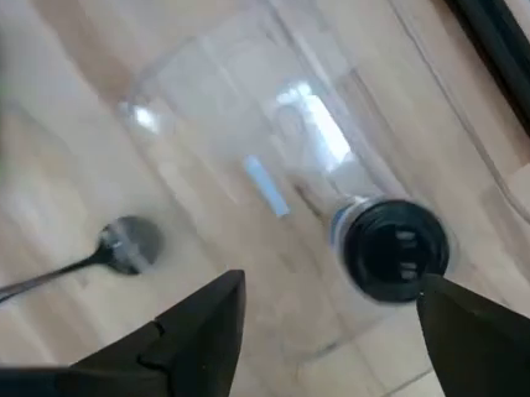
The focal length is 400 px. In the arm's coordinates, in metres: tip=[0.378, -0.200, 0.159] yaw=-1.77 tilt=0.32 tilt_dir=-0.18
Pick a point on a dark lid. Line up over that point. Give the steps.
Dark lid: pixel (396, 247)
Spot straight below the gripper: (313, 239)
Offset right in the image ~ 0.031 m
Offset up in the image ~ 0.005 m
Image right, in the arm's axes = (cos(yaw), sin(yaw)) = (cos(-1.77), sin(-1.77)) = (-0.198, -0.980)
Image up, in the arm's axes = (-sin(yaw), cos(yaw)) = (0.980, -0.198)
Move = offset right * image right + offset up * image up = 0.031 * (-0.198, -0.980) + 0.005 * (0.980, -0.198) = (-0.001, -0.031) m
Goal = tip + move = (0.378, -0.200) + (-0.001, -0.031) = (0.377, -0.231) m
Distance to move = sqrt((-0.001)**2 + (-0.031)**2) = 0.031 m
Lined up already (within 0.02 m)? 0.031 >= 0.02, so no
